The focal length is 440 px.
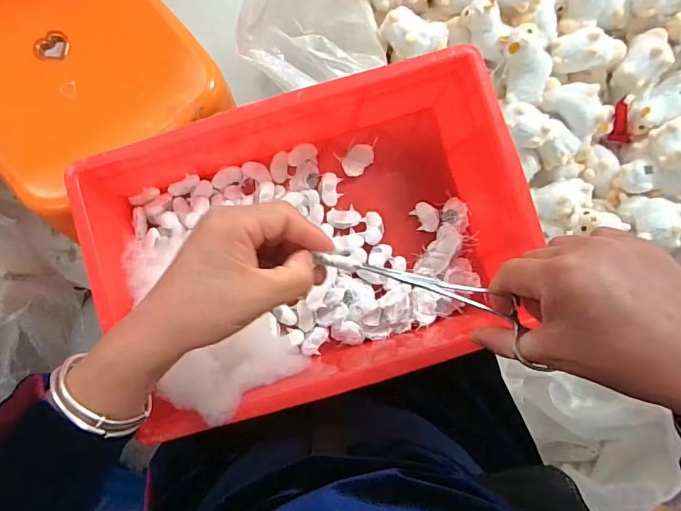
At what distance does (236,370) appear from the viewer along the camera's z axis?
1.197ft

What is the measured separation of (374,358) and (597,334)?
0.22 m

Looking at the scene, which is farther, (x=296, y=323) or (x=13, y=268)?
(x=13, y=268)

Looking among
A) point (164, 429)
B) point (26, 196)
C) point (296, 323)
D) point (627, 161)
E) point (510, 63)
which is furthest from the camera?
point (627, 161)

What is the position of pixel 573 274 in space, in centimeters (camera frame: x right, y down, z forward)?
(12.5, 1.0, 25.3)

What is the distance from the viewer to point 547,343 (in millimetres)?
271

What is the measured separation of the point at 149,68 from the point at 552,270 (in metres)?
0.58

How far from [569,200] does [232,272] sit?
0.76 metres

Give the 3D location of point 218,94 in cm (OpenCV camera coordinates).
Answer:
(-17.1, -22.4, 59.7)

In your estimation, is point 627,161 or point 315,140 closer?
point 315,140

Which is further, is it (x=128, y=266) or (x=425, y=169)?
(x=425, y=169)

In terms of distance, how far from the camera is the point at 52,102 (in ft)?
1.88

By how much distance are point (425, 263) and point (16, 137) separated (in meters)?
0.56

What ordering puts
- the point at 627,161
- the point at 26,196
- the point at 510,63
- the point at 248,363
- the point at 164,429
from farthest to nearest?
the point at 627,161 > the point at 510,63 > the point at 26,196 > the point at 248,363 > the point at 164,429

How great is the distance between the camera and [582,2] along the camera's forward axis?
82.0cm

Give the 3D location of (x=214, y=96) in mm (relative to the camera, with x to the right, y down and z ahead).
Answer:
(-175, -221, 593)

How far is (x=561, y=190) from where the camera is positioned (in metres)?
0.83

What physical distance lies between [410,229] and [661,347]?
0.24 metres

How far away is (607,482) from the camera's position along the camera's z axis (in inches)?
28.05

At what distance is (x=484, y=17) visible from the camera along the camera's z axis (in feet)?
2.55

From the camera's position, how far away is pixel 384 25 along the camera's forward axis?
80.6cm

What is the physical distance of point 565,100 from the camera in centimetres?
80.3

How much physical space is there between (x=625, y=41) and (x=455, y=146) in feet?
2.16
